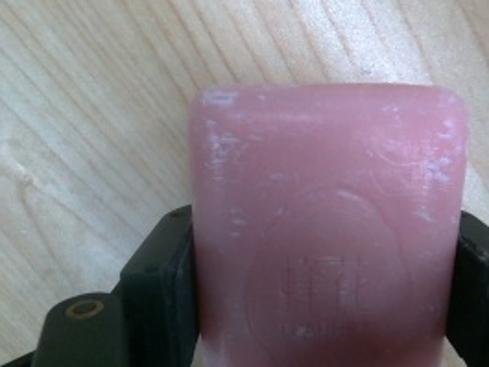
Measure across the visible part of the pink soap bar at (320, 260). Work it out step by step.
Actual span ≈ 4.5 cm
Endpoints: (196, 260), (451, 260)
Apparent span = 451 - 196 = 255 px
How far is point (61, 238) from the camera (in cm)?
10.7
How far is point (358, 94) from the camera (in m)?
0.062
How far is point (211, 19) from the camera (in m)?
0.096
